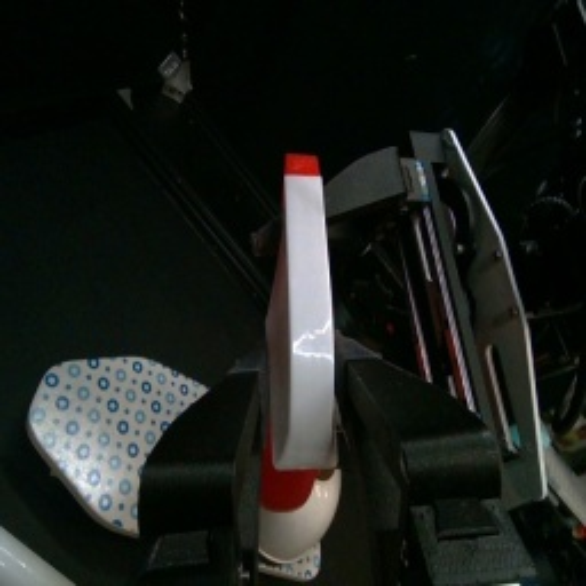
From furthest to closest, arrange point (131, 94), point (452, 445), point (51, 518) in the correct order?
1. point (131, 94)
2. point (51, 518)
3. point (452, 445)

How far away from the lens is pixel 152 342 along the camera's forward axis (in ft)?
1.215

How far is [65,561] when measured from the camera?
9.73 inches

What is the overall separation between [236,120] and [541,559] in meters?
0.784

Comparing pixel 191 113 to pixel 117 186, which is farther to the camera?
pixel 191 113

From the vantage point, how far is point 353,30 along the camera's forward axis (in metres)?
0.534

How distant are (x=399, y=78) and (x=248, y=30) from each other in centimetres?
24.7

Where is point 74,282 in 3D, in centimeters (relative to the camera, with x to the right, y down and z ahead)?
(-21.1, -0.9, 34.2)

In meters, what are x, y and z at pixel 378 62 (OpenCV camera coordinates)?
(0.129, -0.265, 0.541)

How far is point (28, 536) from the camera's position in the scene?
0.241 metres

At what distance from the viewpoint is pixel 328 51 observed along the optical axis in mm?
555

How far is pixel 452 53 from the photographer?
0.510 metres

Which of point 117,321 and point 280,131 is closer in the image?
point 117,321

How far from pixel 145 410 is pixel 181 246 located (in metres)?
0.204

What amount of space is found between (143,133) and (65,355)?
11.03 inches

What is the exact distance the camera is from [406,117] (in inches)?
22.00

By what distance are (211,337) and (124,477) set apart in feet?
0.577

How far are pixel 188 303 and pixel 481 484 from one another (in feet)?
1.286

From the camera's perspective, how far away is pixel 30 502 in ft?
0.818

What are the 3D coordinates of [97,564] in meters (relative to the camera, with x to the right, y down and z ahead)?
(-0.143, 0.147, 0.259)

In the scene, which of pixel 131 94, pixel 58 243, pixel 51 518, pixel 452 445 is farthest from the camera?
pixel 131 94

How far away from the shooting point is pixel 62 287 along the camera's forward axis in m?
0.332
